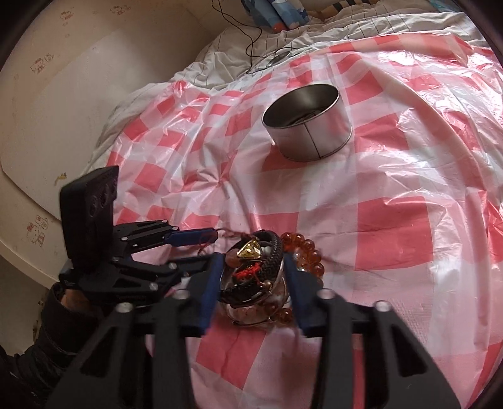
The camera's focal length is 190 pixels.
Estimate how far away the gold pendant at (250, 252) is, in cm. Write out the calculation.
Real size ≈ 1.7 cm
Edges: (243, 258), (259, 245)
Apparent size = √((259 − 243)² + (258 − 245)²) = 21 px
Depth = focal length × real size ÷ apparent size = 190 × 1.7 ÷ 21 = 15.4 cm
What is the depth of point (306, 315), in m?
0.069
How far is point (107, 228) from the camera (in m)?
0.150
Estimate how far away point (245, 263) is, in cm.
14.4
